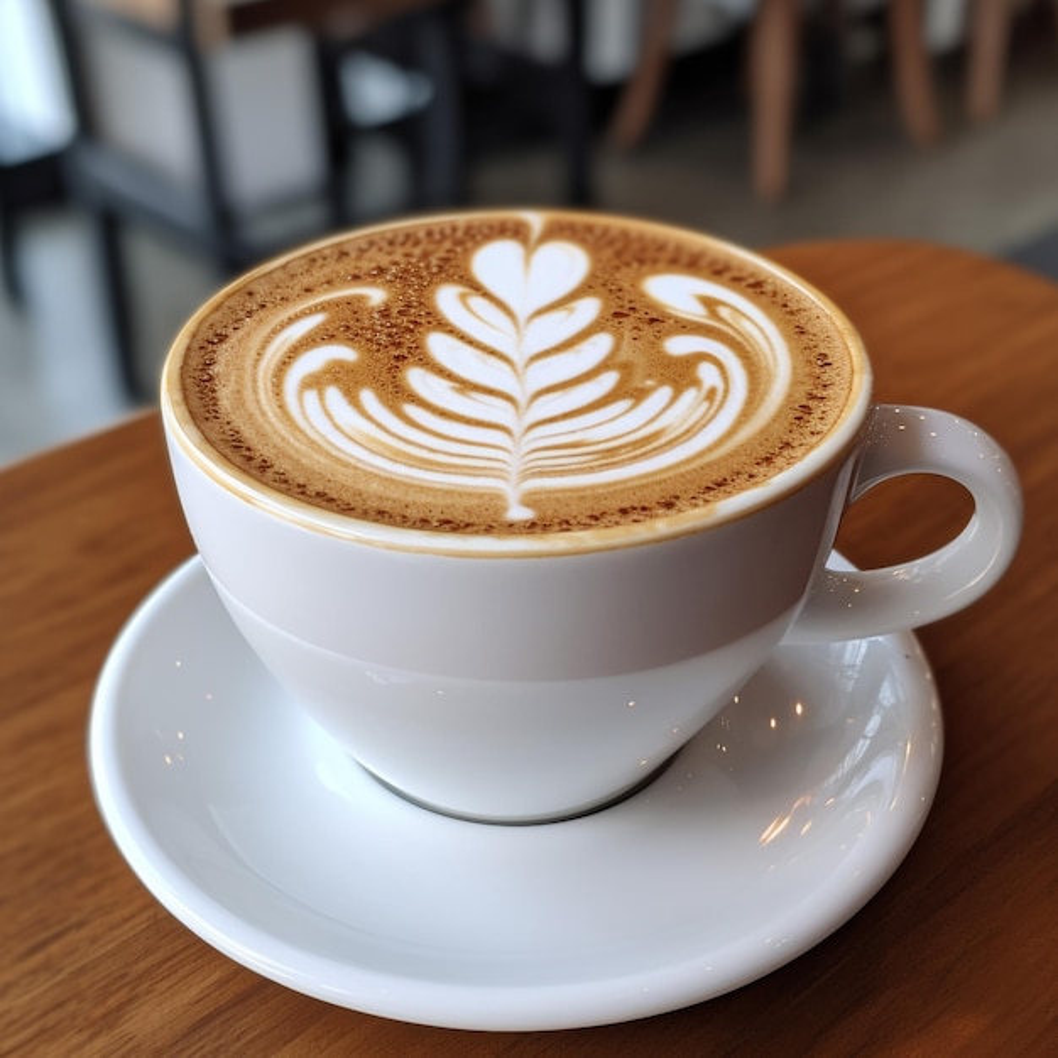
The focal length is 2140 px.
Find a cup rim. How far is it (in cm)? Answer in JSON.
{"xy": [531, 541], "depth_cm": 30.4}
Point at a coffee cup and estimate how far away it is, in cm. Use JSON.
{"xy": [548, 494], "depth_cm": 31.9}
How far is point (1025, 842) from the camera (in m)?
0.355
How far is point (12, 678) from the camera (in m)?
0.398
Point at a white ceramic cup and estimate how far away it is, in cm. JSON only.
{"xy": [575, 607], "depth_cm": 30.9}
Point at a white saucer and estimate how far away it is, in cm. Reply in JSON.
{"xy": [489, 884], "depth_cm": 33.8}
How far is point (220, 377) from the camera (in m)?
0.346
